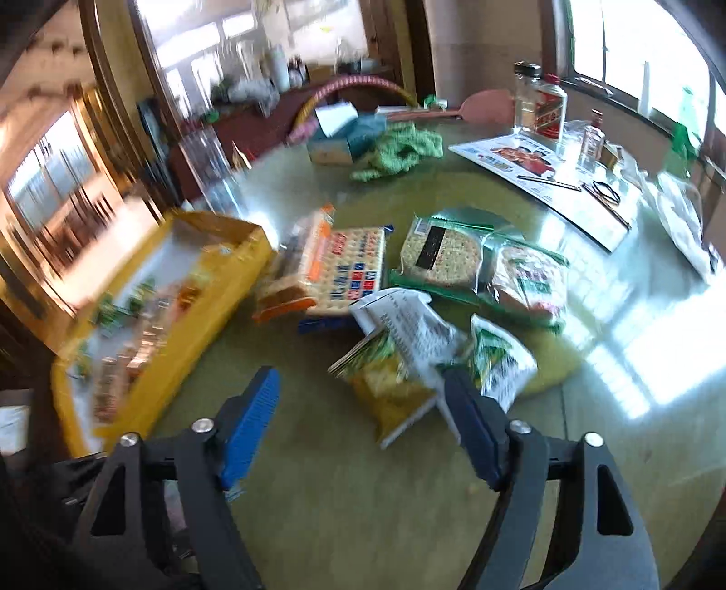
Prompt: Does the camera see the yellow-green packet at pixel <386, 386> at a greater distance than the surface at <364, 116>? Yes or no?
Response: no

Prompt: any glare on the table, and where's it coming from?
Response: Yes, there are bright reflections on the right side of the table, apparently from the window.

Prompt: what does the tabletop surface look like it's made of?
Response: Glossy glass or similar

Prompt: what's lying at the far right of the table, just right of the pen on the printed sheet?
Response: It's a pair of scissors with dark handles.

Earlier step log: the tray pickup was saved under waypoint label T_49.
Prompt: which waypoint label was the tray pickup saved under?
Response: The tray pickup was saved under waypoint label T_49.

